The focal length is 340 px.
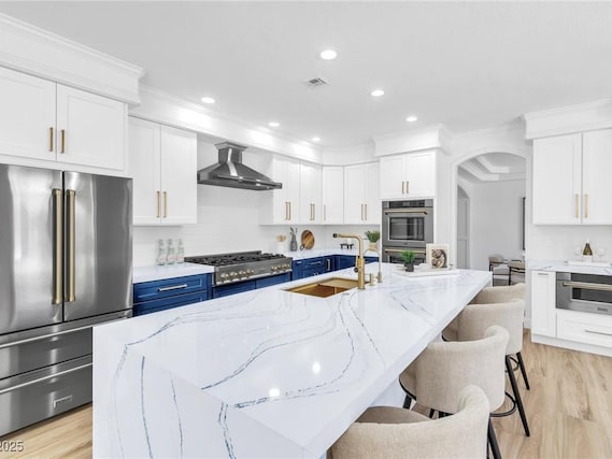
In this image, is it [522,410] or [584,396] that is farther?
[584,396]

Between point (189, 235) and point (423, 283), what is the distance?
2.70 m

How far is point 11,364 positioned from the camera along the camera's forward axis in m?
2.12

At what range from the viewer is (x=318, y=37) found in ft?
7.67

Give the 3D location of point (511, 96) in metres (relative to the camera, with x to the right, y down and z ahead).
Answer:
(2.02, -1.31, 3.39)

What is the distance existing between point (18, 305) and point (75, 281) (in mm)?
327

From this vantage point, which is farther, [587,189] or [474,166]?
[474,166]

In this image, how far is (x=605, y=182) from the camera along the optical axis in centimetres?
363

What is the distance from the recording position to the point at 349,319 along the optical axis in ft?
4.93

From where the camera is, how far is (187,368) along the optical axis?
101 centimetres

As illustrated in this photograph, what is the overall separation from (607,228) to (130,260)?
4.94 meters

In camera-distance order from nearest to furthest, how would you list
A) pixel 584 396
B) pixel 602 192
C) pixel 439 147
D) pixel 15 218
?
pixel 15 218 < pixel 584 396 < pixel 602 192 < pixel 439 147

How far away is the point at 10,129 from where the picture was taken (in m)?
2.21

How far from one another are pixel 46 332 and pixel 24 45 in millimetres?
1883

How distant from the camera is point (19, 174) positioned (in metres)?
2.13

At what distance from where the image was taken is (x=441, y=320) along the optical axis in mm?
1520

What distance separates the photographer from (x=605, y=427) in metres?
2.22

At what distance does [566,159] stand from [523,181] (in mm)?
4821

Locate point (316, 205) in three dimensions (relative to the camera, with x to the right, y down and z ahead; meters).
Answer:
(0.17, -0.37, 5.46)

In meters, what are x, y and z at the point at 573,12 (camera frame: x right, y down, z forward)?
(1.62, -1.31, 2.08)

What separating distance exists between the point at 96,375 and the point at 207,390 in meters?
0.80

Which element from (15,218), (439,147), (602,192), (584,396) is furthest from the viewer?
(439,147)

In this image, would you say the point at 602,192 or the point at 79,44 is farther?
the point at 602,192
